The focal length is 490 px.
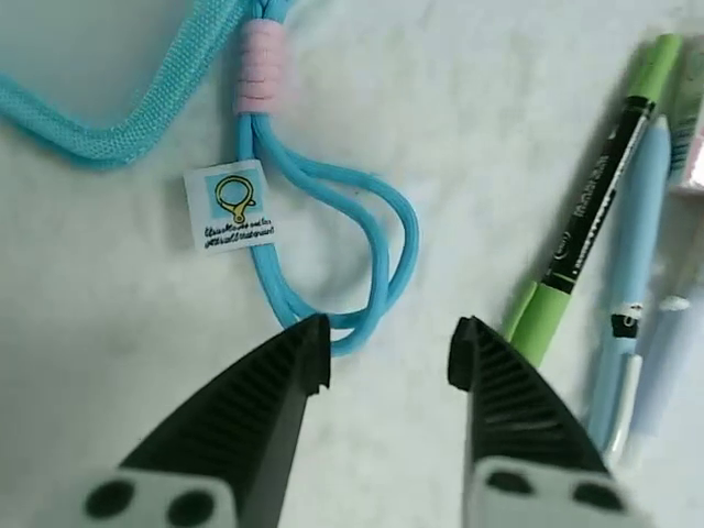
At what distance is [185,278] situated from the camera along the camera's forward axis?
17.4 cm

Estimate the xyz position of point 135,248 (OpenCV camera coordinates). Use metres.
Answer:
(-0.078, -0.006, 0.173)

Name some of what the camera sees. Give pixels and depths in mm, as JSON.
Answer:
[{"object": "white tag", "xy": [230, 204], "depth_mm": 171}, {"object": "green pen", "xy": [594, 208], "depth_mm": 185}, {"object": "pink bead", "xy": [261, 67], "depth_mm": 168}, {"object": "light blue pen", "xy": [631, 297], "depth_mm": 189}]

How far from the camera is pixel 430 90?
0.178 meters

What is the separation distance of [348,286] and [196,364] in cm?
6.1

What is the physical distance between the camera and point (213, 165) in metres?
0.174

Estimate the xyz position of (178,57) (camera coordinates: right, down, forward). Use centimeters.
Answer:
(-6.0, -6.8, 16.4)

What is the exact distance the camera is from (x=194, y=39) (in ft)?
0.536

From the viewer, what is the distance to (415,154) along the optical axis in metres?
0.181

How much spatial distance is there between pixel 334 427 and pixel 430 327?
0.171 ft

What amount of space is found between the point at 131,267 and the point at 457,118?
5.00 inches

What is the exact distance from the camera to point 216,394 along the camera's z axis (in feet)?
0.336

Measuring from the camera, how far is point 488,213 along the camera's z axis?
187mm

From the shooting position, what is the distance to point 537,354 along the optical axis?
18.8 centimetres

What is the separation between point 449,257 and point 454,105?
5.6cm
